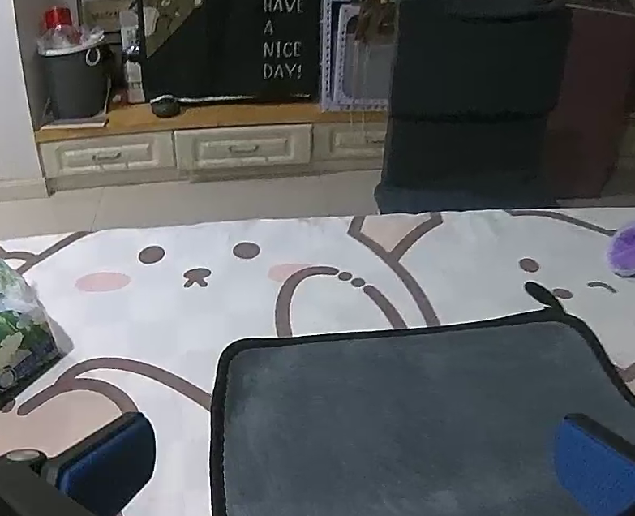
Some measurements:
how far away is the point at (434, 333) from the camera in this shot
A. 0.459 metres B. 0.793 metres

A.

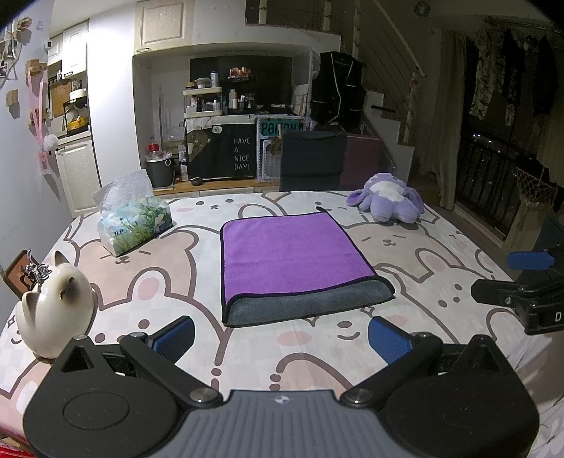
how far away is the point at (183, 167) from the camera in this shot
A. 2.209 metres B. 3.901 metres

A.

